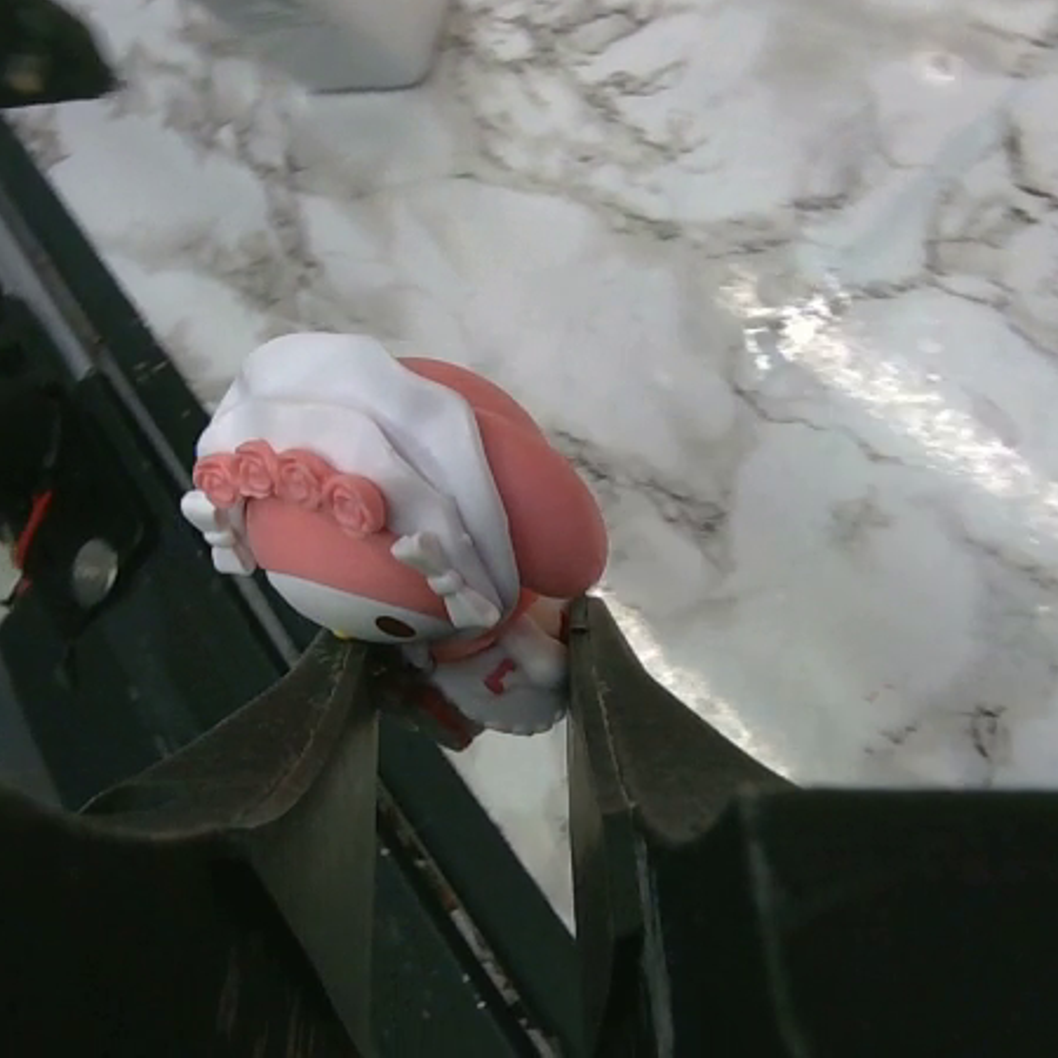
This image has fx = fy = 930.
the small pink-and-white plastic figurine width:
5.0 centimetres
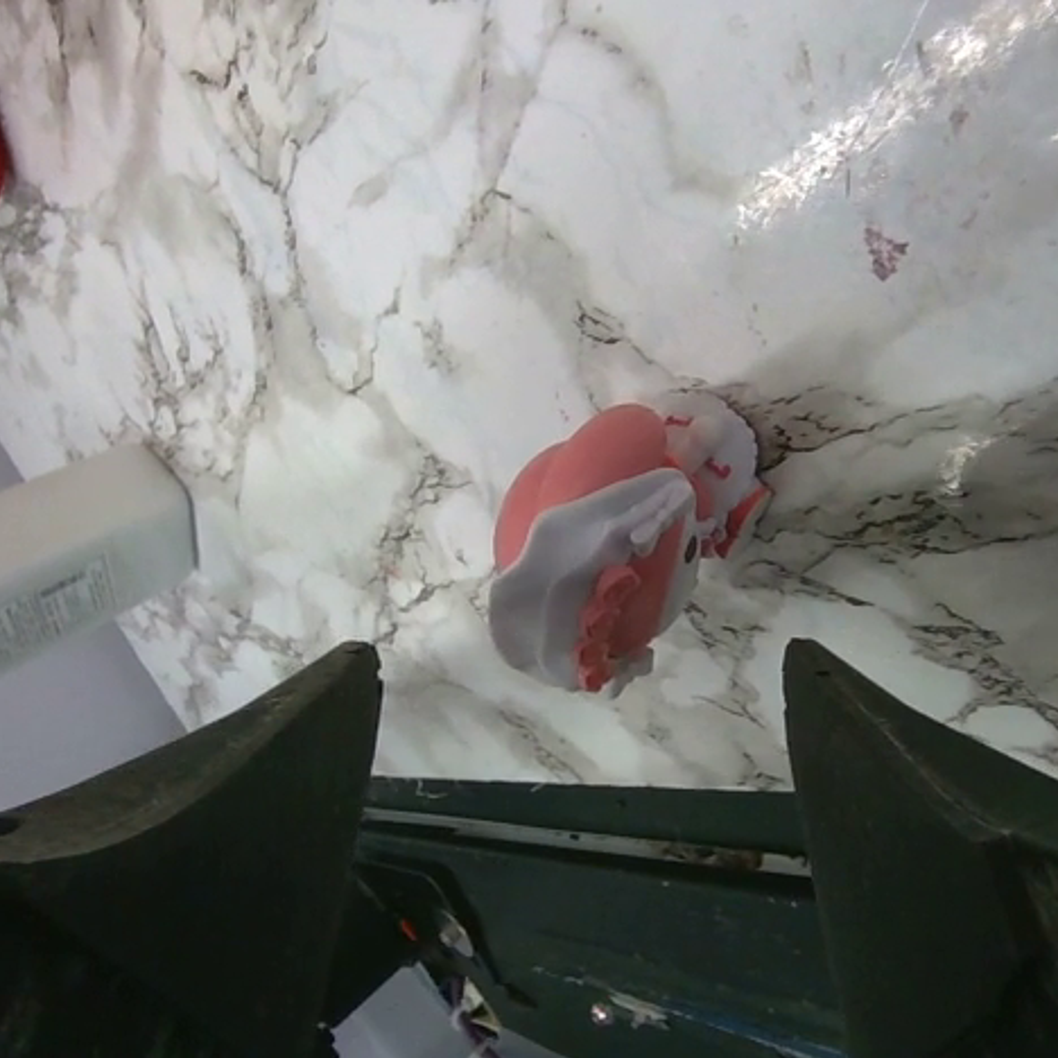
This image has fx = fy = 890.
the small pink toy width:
3.9 centimetres
